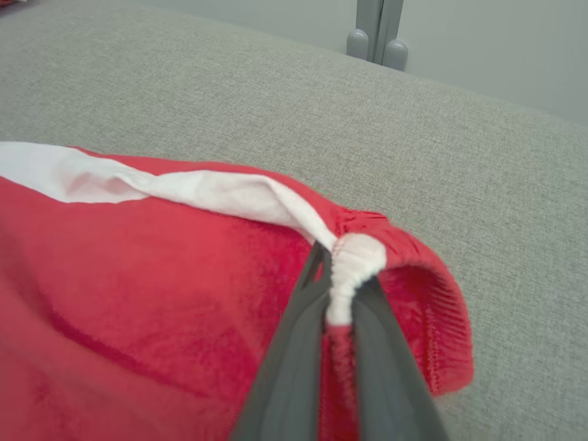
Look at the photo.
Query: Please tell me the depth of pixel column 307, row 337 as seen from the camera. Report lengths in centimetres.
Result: 6.7 centimetres.
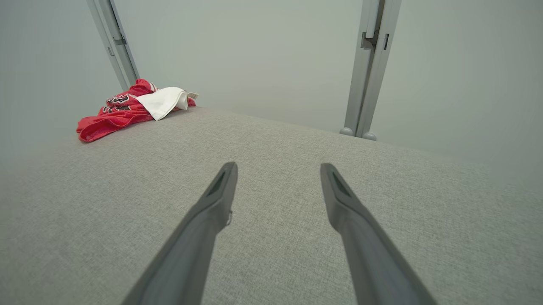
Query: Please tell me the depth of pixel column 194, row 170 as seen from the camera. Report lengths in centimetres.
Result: 28.2 centimetres.
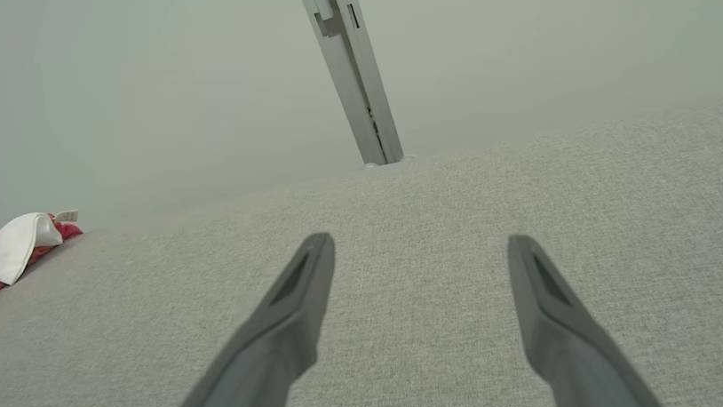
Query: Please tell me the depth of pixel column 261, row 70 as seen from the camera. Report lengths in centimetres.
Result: 74.7 centimetres.
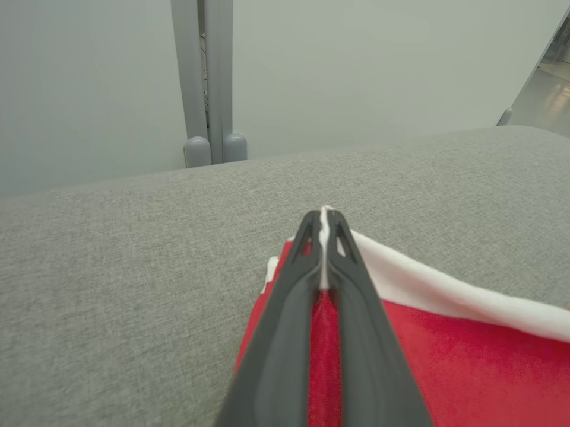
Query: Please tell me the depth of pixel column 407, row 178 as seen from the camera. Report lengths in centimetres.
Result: 24.0 centimetres.
